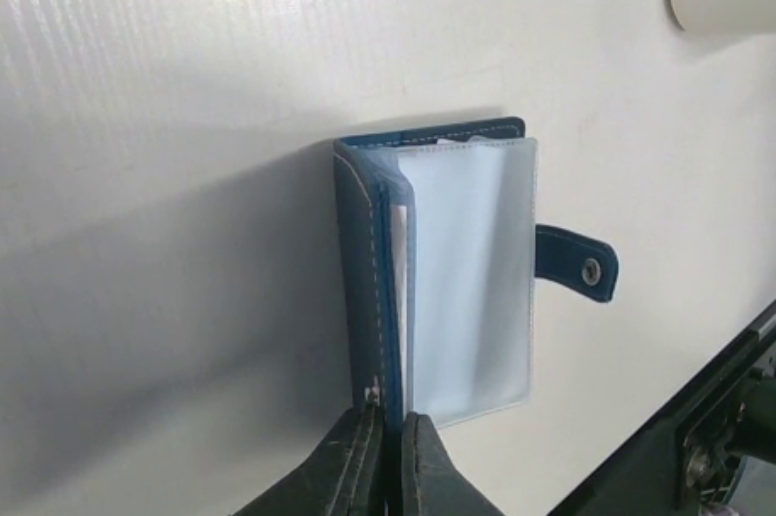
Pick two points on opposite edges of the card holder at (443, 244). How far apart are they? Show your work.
True size ≈ 9.7 cm
Opposite edges: (467, 123), (492, 410)
Size in the image = √((492 − 467)² + (410 − 123)²) = 288 px
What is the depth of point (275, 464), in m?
0.204
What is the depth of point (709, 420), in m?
0.455
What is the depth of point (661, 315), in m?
0.375
